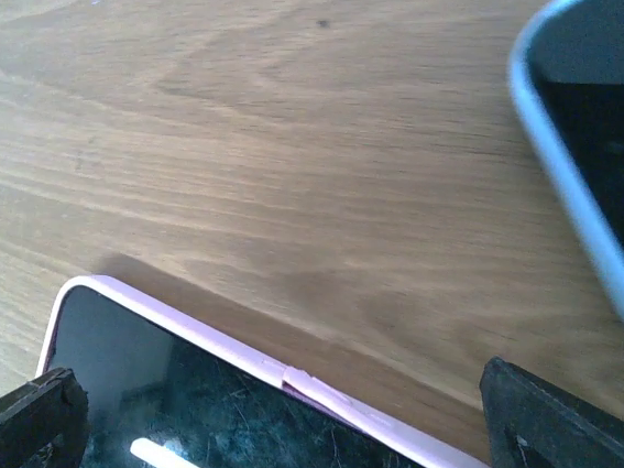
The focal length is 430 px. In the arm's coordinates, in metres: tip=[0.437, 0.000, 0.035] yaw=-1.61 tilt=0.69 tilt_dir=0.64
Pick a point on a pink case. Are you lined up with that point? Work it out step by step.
Pink case: at (442, 459)
Spot straight below the gripper: (322, 369)
Error right in the image ~ 0.031 m
Error up in the image ~ -0.017 m
Image right, in the arm's axes = (cos(yaw), sin(yaw)) = (cos(-1.61), sin(-1.61)) = (-0.039, -0.999)
Image up, in the arm's axes = (-sin(yaw), cos(yaw)) = (0.999, -0.039)
Move = error right * image right + error up * image up = 0.031 * (-0.039, -0.999) + (-0.017) * (0.999, -0.039) = (-0.018, -0.030) m
New position = tip + move = (0.437, 0.000) + (-0.018, -0.030) = (0.419, -0.030) m
Length of the move = sqrt((-0.018)**2 + (-0.030)**2) = 0.035 m
Lined up (within 0.02 m)? 0.035 >= 0.02, so no
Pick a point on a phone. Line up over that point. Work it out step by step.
Phone: at (198, 416)
Spot straight below the gripper: (322, 369)
Error right in the image ~ -0.035 m
Error up in the image ~ -0.015 m
Image right, in the arm's axes = (cos(yaw), sin(yaw)) = (cos(-1.61), sin(-1.61)) = (-0.039, -0.999)
Image up, in the arm's axes = (-sin(yaw), cos(yaw)) = (0.999, -0.039)
Move = error right * image right + error up * image up = -0.035 * (-0.039, -0.999) + (-0.015) * (0.999, -0.039) = (-0.014, 0.036) m
New position = tip + move = (0.437, 0.000) + (-0.014, 0.036) = (0.423, 0.036) m
Length of the move = sqrt((-0.014)**2 + 0.036**2) = 0.039 m
Lined up before the move (within 0.02 m)? 0.039 >= 0.02, so no
